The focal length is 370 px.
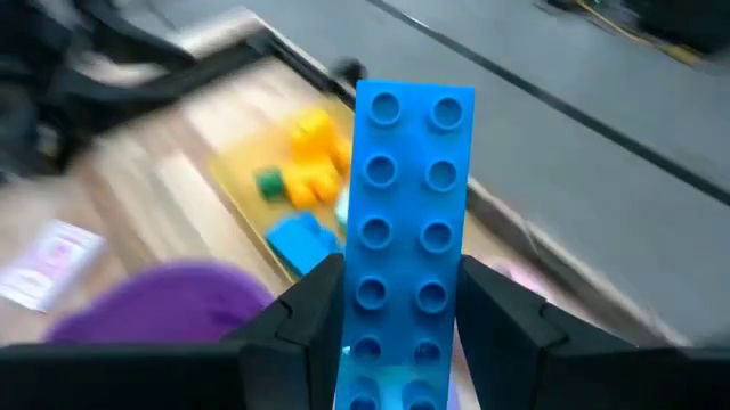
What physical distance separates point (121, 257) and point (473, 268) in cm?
45.9

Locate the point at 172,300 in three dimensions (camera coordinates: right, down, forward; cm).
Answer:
(-15.3, 7.4, 29.4)

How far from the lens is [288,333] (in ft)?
0.202

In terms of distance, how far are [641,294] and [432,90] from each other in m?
1.554

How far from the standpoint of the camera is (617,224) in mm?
1452

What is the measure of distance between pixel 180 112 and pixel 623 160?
5.900 ft

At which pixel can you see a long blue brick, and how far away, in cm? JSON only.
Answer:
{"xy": [412, 216], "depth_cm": 9.7}

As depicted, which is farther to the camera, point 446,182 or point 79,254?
point 79,254

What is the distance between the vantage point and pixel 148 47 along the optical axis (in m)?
0.313

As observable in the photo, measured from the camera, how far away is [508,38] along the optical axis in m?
2.230

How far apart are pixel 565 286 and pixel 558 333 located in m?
0.380

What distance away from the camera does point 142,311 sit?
0.933 ft

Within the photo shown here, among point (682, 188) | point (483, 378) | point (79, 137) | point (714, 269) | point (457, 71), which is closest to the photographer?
point (483, 378)

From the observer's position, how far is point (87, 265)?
16.53 inches

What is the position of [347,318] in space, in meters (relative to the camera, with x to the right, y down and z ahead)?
(-0.005, 0.029, 0.097)

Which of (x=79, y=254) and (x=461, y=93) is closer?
(x=461, y=93)

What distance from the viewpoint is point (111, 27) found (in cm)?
30.0

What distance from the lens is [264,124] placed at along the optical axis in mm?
556
